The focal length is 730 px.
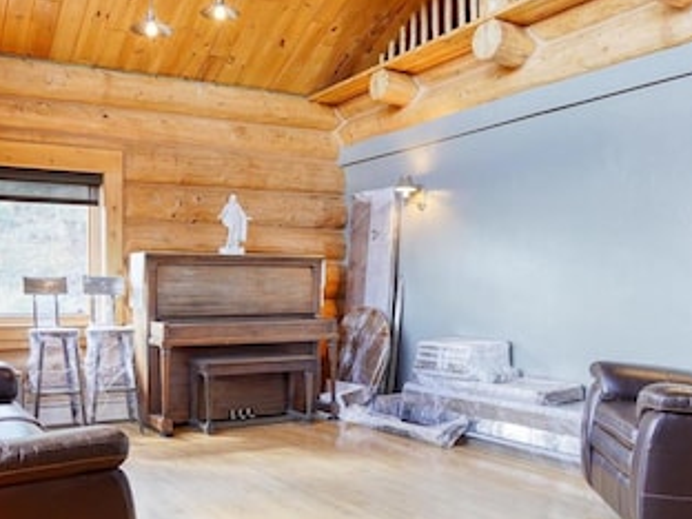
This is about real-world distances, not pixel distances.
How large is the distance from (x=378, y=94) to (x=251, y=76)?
1154 mm

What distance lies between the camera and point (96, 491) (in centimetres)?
171

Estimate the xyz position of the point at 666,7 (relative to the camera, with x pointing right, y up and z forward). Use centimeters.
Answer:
(178, 139, 435)

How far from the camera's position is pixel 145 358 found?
5.13 meters

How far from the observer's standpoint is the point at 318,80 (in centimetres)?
677

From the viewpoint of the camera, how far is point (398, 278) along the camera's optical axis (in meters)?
6.30

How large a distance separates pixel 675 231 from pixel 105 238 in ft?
13.4

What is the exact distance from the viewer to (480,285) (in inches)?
217

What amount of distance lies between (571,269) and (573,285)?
10cm

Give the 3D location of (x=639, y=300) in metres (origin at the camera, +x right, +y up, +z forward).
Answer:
(1.72, -0.25, 4.43)

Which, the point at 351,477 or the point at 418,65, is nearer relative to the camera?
the point at 351,477

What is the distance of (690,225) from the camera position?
4189 mm

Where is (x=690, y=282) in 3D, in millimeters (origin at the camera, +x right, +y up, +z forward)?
(1890, -141, 4172)

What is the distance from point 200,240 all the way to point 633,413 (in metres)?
4.10

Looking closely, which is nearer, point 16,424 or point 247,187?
point 16,424

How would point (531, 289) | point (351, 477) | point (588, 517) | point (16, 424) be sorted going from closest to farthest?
point (16, 424) → point (588, 517) → point (351, 477) → point (531, 289)

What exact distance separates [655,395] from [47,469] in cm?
214

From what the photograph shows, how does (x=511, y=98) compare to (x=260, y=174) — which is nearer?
(x=511, y=98)

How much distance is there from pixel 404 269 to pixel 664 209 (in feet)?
7.71

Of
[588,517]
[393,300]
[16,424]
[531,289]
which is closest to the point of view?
[16,424]

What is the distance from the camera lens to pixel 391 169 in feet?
21.2

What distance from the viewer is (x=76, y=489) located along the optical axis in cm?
168

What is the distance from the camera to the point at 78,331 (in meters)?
5.17
